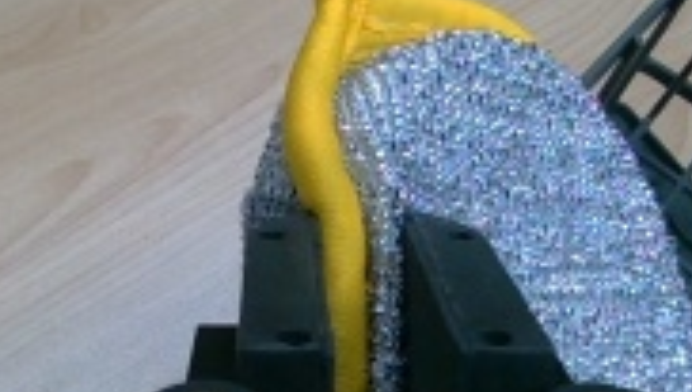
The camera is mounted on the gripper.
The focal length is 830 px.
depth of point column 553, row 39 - 36.0 cm
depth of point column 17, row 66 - 29.7 cm
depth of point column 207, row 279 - 26.4 cm
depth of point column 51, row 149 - 27.9 cm
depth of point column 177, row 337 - 25.1 cm
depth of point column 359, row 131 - 10.9 cm
